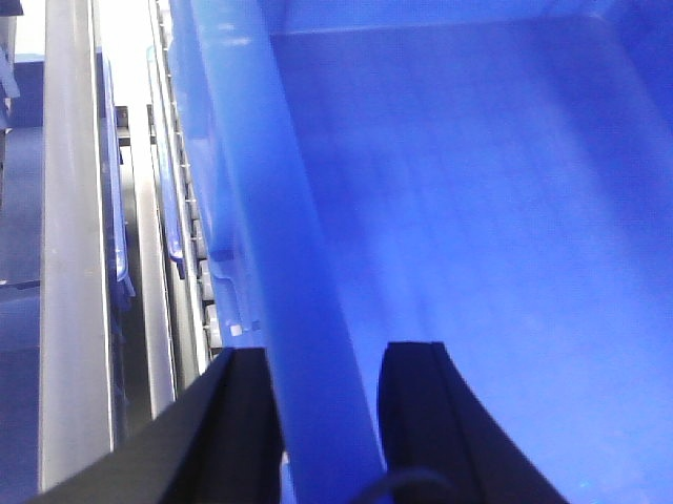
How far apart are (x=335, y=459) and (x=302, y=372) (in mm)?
16

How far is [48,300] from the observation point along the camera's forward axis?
32.3cm

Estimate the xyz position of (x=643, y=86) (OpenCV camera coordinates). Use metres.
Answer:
(0.215, -0.097, 0.353)

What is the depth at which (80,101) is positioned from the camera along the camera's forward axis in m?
0.41

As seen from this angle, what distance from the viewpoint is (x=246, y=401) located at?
9.3 cm

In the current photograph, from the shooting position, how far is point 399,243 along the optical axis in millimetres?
288

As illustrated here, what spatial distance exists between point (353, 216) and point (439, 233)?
0.163 ft

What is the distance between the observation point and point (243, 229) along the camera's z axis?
11.7 centimetres

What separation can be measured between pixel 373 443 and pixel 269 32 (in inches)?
11.07

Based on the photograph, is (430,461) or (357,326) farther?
(357,326)

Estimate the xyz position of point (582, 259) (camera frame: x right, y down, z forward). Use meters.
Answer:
(0.149, 0.018, 0.302)

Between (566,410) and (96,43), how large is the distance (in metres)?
0.44

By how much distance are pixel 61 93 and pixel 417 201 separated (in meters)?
0.30

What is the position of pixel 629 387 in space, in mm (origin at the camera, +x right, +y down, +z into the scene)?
(163, 85, 280)

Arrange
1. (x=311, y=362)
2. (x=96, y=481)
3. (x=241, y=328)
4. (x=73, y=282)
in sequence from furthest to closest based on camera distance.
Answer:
(x=73, y=282), (x=241, y=328), (x=311, y=362), (x=96, y=481)

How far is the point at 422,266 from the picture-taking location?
11.21 inches

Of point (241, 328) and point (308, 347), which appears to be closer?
point (308, 347)

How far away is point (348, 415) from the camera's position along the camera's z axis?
9.5 centimetres

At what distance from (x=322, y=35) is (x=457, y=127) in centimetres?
10.4

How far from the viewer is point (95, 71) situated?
0.43m

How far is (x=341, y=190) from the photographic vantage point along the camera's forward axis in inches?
11.52

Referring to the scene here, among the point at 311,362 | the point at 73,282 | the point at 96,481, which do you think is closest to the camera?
the point at 96,481

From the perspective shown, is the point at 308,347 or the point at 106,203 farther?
the point at 106,203
